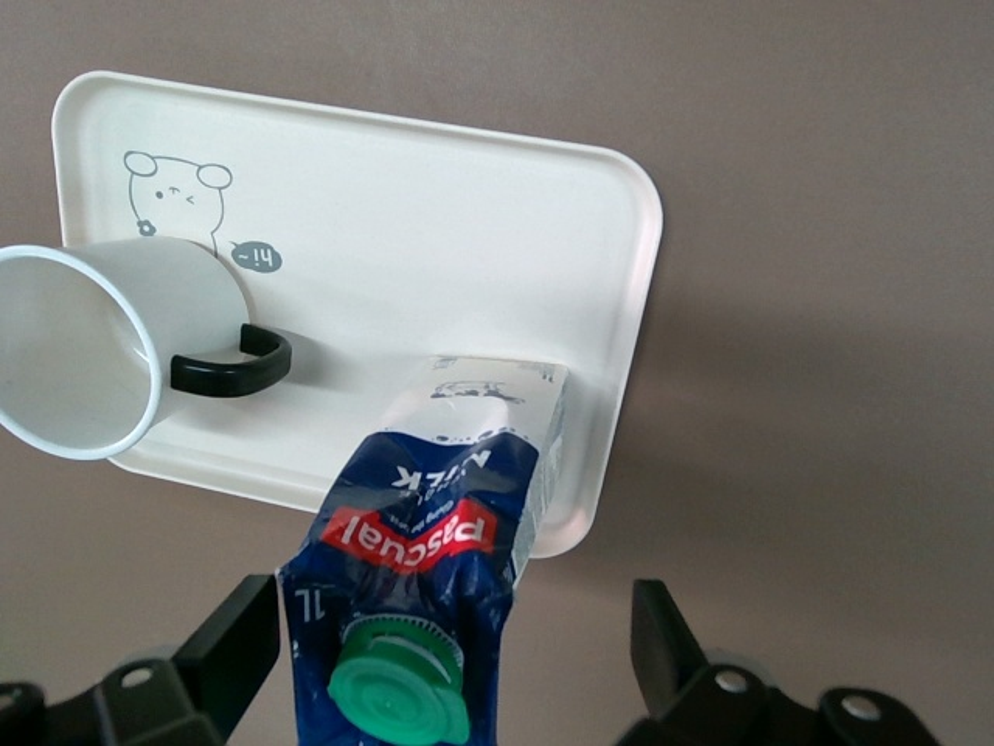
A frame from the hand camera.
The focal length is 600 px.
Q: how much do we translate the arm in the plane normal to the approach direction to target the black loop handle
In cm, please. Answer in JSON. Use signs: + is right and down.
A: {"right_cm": -12, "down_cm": -5}
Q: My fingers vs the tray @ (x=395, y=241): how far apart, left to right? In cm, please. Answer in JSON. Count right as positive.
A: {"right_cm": -4}
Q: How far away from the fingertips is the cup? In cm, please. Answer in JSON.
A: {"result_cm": 27}
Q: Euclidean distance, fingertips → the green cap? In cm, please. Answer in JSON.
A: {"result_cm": 3}
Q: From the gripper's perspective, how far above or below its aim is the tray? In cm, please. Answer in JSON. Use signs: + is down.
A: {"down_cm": -11}
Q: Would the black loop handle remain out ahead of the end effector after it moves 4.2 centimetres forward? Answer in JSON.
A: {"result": true}
